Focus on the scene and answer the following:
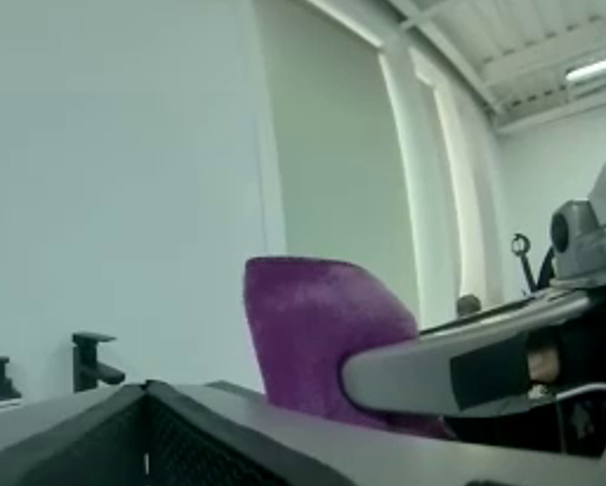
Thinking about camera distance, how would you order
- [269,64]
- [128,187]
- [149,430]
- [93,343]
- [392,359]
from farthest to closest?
[269,64] > [128,187] > [93,343] > [392,359] > [149,430]

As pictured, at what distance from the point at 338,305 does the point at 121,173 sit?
2.642ft

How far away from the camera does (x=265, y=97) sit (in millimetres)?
1271

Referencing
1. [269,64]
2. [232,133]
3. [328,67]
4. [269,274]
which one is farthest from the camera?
[328,67]

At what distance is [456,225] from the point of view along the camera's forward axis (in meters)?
3.176

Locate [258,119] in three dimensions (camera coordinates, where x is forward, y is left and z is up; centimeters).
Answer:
(122.9, 13.6, 43.1)

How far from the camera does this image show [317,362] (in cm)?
16.7

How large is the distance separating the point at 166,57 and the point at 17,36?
455 mm

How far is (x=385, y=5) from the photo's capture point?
2385 millimetres

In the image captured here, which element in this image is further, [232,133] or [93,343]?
[232,133]

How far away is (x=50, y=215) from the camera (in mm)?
656

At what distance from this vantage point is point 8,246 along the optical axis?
1.891 ft

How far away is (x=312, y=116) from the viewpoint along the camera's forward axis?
1693 mm

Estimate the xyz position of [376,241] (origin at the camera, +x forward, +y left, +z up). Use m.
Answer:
(2.064, -0.390, 0.004)

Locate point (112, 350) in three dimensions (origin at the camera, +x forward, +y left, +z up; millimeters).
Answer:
(762, 432, -275)

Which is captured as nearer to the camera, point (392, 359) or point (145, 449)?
point (145, 449)

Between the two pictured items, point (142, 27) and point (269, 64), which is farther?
point (269, 64)

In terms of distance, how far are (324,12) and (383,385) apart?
7.576ft

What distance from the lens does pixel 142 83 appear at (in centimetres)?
87.2

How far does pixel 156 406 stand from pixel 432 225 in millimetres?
2811

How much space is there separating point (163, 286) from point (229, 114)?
1.990 feet

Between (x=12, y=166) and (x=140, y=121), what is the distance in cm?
37.7

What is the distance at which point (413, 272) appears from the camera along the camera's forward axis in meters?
2.459
